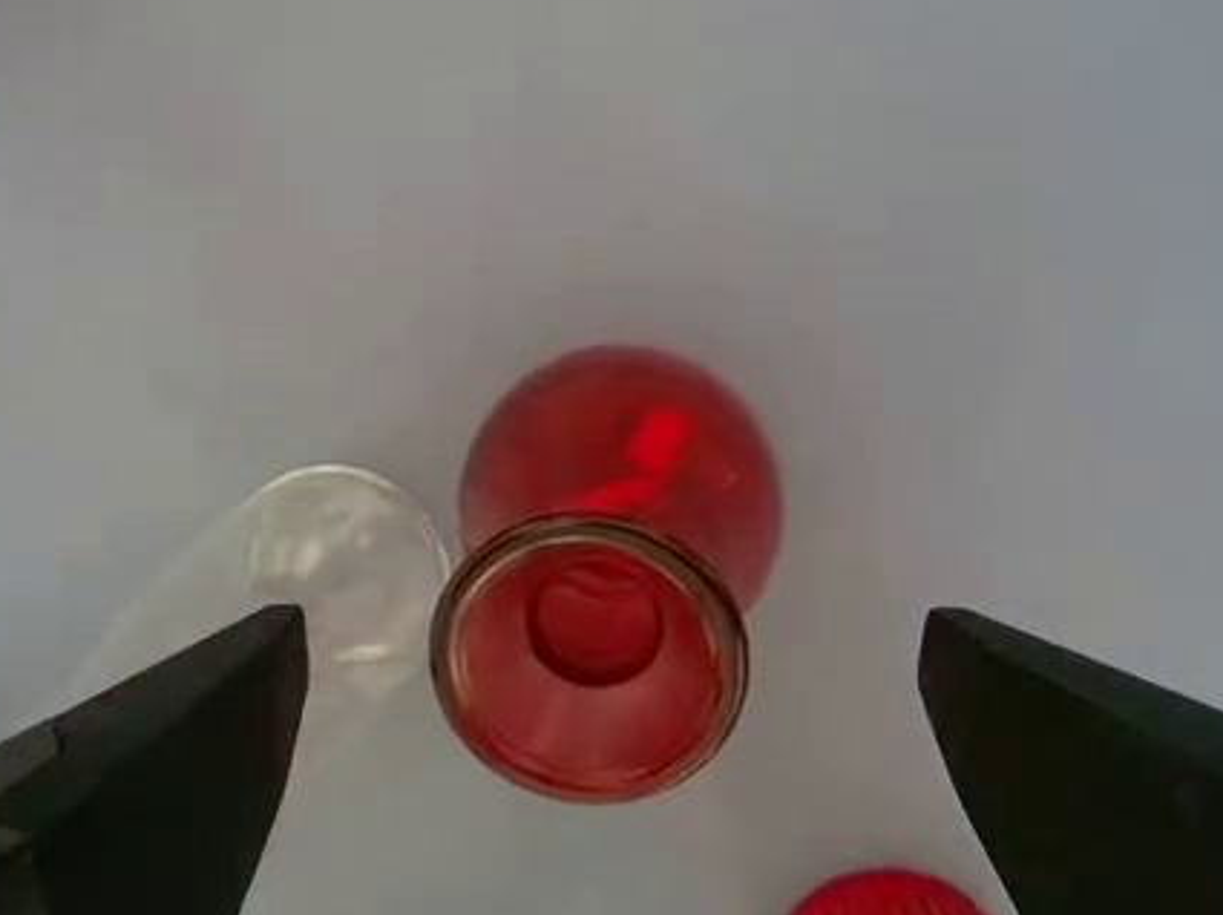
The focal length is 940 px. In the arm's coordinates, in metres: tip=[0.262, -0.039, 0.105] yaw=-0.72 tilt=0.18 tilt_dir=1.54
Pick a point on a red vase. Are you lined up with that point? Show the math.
Red vase: at (588, 438)
Going straight down, the gripper lands at: (614, 584)
Error right in the picture ≈ -0.007 m
Error up in the picture ≈ 0.010 m
Picture right, in the arm's axes = (cos(yaw), sin(yaw)) = (cos(-0.72), sin(-0.72)) = (0.752, -0.659)
Picture up, in the arm's axes = (-sin(yaw), cos(yaw)) = (0.659, 0.752)
Move = error right × picture right + error up × picture up = -0.007 × (0.752, -0.659) + 0.010 × (0.659, 0.752) = (0.001, 0.012) m
Goal = tip + move = (0.262, -0.039) + (0.001, 0.012) = (0.263, -0.027) m
Length of the move = √(0.001² + 0.012²) = 0.012 m
Lined up (within 0.02 m)? 0.012 < 0.02, so yes
